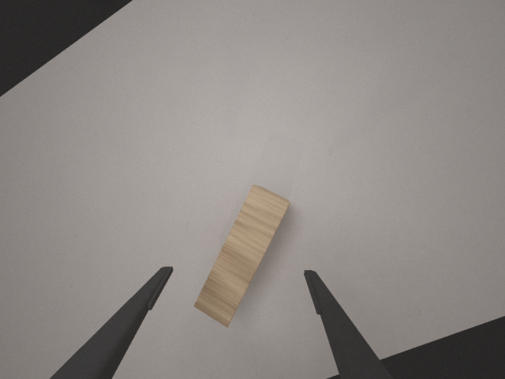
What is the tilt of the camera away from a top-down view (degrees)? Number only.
9
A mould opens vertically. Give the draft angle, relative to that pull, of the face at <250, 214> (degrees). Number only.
90
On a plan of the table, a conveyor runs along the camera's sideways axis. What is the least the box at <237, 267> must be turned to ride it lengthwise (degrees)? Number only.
64
